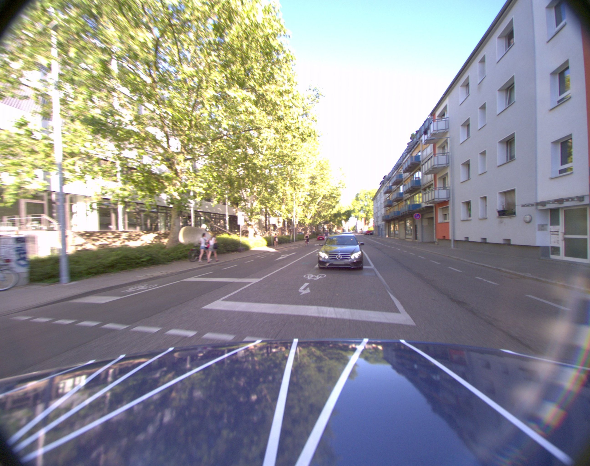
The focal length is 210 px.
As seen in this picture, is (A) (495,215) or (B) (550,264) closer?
(B) (550,264)

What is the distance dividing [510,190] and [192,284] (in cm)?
1535

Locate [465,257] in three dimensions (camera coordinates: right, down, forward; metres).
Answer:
(9.80, 1.27, 11.97)

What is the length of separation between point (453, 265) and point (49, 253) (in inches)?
940

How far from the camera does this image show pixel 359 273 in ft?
27.6

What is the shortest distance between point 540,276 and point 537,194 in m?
4.35

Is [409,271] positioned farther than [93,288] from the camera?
Yes

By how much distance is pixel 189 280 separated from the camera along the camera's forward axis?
8355mm

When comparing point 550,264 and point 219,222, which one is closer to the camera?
point 550,264

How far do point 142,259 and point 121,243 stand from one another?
8.23 metres

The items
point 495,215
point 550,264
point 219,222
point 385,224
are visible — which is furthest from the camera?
point 385,224

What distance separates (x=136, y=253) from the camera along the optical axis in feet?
33.6

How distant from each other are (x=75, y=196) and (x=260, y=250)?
1696 cm

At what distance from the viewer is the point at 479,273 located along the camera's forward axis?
824cm

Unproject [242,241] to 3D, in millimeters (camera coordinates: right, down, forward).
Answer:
(-4996, 569, 19149)

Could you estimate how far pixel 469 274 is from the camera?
7943 mm

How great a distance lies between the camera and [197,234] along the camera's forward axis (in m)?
14.8

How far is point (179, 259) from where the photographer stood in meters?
11.9

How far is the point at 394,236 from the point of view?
128ft

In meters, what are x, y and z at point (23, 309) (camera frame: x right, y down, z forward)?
(-6.97, 1.89, 5.30)

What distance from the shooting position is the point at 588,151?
277 inches

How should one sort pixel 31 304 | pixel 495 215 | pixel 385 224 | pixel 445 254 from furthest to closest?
pixel 385 224 > pixel 445 254 > pixel 495 215 > pixel 31 304

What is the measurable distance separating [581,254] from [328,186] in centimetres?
3837
